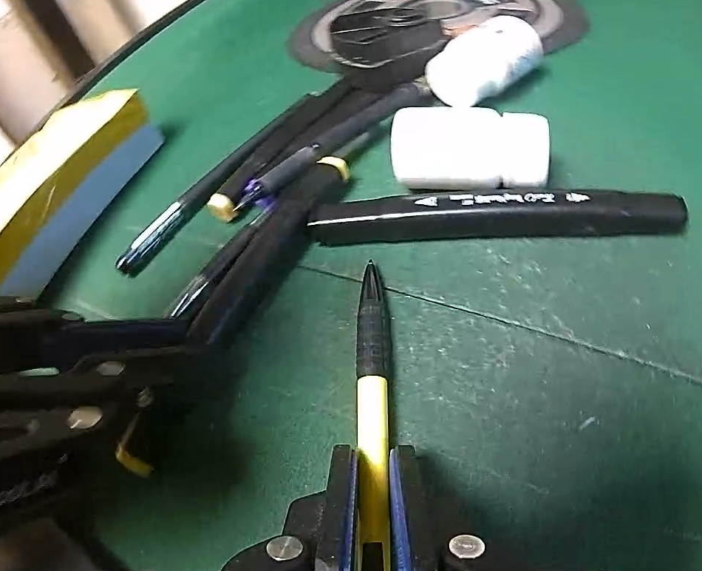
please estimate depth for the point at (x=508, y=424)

It's 12.0 cm away.

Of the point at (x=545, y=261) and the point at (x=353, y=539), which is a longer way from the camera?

Looks like the point at (x=545, y=261).

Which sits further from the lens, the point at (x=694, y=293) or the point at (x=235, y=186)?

Looks like the point at (x=235, y=186).

